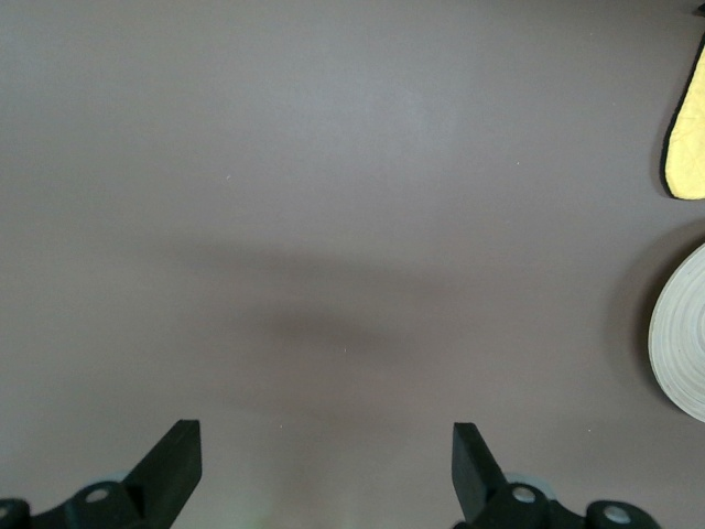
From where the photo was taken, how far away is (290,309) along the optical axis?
1.895 feet

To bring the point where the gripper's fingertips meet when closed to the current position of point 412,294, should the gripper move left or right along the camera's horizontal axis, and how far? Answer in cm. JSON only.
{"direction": "right", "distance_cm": 8.7}

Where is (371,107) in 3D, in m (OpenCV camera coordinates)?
(0.019, -0.199, 0.525)

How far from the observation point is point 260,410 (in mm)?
610

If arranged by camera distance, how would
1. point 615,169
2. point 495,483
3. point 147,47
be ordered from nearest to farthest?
point 495,483 → point 147,47 → point 615,169

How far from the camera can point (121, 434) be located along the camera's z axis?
61.4 centimetres

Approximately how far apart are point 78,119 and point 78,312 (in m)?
0.251

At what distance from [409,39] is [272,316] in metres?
0.390

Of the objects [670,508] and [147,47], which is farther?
[670,508]

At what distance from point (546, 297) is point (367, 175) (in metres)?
0.296

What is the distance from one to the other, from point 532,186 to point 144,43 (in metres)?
0.509

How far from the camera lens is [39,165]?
0.531 meters

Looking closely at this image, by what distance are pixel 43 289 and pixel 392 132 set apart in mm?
505

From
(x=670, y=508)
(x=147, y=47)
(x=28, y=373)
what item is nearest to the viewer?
(x=147, y=47)

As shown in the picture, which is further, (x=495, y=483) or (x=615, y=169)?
(x=615, y=169)

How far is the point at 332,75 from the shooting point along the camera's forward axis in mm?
516

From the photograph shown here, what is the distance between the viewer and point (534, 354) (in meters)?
0.601

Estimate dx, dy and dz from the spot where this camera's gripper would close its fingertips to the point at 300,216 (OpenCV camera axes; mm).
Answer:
(-62, -130, 387)

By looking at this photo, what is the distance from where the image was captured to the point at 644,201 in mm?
558

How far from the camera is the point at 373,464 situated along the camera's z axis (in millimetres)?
634

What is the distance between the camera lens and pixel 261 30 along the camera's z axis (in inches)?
19.80

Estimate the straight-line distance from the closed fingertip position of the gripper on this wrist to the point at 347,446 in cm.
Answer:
50.3

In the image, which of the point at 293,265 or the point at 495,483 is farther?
the point at 293,265

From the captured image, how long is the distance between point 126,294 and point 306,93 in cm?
35.6

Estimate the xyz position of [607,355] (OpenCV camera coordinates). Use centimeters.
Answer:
(35.9, 12.3, 60.4)

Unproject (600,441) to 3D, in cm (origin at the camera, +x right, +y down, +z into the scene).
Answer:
(36.8, 25.8, 63.5)

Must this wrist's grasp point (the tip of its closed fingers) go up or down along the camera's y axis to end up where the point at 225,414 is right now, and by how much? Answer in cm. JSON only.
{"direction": "down", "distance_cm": 14.7}
